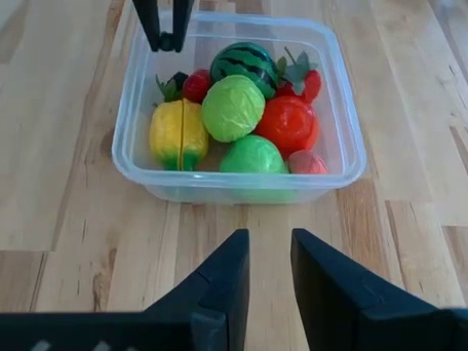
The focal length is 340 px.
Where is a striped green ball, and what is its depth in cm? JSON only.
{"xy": [242, 60], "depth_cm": 27.5}
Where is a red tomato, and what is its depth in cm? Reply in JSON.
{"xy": [288, 126], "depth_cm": 27.2}
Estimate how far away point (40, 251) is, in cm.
24.6
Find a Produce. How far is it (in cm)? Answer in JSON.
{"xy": [233, 103], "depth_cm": 24.4}
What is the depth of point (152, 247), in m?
0.256
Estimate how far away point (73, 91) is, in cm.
32.5
